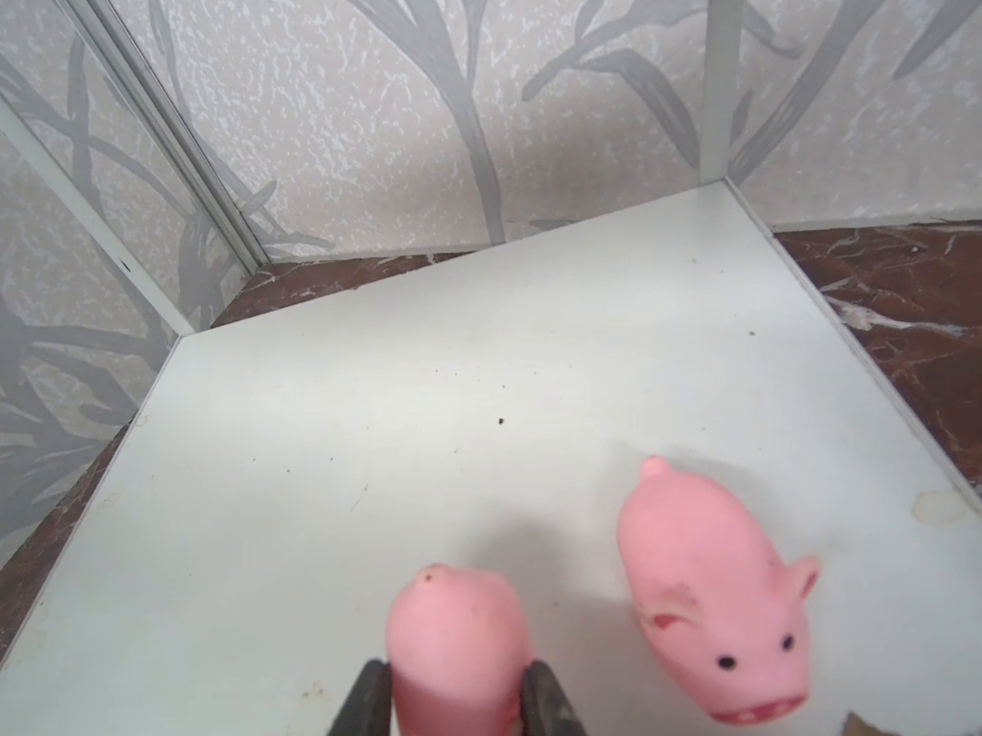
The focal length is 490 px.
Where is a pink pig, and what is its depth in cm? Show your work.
Position in the image: (716, 591)
Endpoints: (661, 662), (762, 531)
Apparent size = √((762 - 661)² + (662 - 531)²) = 165 px
True size ≈ 3.2 cm
Distance = focal length × true size / apparent size = 490 × 3.2 / 165 = 9.5 cm
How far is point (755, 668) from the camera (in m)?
0.088
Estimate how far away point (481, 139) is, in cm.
50.3
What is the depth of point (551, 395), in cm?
16.9
